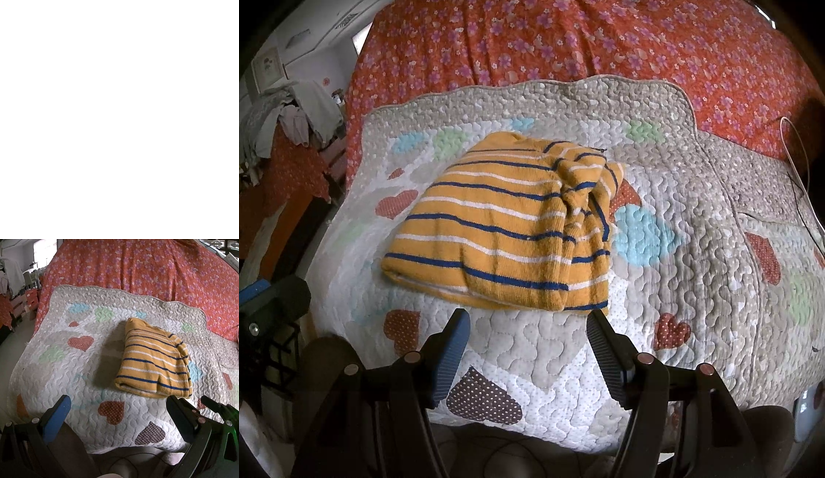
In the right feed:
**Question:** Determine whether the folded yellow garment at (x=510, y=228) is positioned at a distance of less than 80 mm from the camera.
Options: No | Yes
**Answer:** No

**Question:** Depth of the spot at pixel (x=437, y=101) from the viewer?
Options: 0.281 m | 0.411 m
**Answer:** 0.411 m

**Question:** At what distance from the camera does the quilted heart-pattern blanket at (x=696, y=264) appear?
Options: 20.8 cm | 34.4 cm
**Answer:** 20.8 cm

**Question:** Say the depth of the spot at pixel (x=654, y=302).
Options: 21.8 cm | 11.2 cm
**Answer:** 21.8 cm

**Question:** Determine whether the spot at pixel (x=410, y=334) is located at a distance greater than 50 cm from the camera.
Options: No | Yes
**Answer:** No

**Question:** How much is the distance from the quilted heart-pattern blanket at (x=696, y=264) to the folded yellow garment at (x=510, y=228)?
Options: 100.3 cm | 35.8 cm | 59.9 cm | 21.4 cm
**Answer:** 21.4 cm

